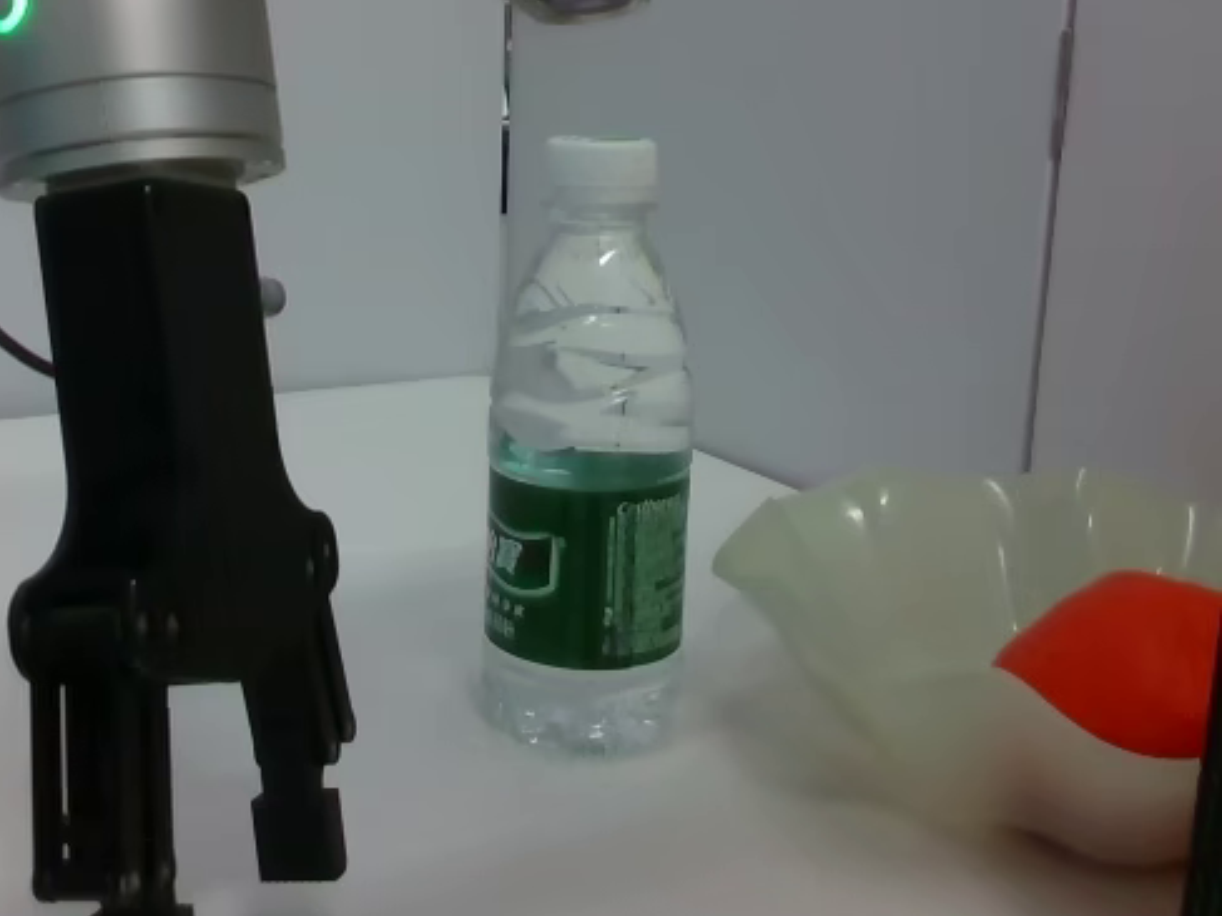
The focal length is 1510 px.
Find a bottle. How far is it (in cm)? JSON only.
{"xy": [588, 385], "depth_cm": 41.8}
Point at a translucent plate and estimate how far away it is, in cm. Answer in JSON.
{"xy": [897, 578], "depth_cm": 51.2}
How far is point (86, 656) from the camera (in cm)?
27.7
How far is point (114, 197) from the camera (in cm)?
28.6
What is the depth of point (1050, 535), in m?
0.521
